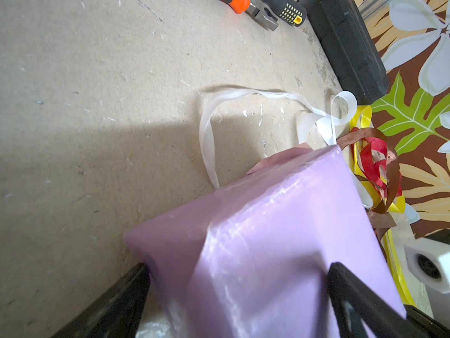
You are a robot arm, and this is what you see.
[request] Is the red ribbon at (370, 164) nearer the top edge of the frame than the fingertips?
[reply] Yes.
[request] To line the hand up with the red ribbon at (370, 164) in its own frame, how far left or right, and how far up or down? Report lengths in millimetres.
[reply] Right by 266 millimetres, down by 81 millimetres.
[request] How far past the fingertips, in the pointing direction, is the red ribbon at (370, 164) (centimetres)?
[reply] 28.4 centimetres.
